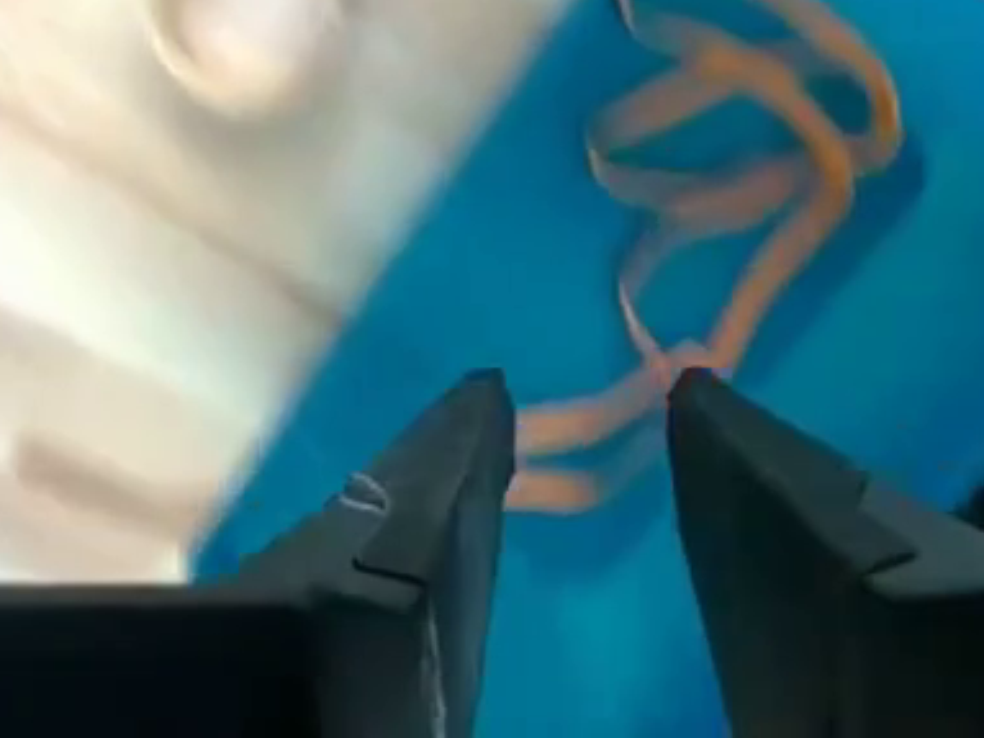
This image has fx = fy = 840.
[request] If the gripper moves 8.8 centimetres in the direction it points, is it still short of the teal basket located at (939, 302), or not?
[reply] Yes.
[request] Tell me whether the teal basket located at (939, 302) is left or right of the end effector.
[reply] Right.
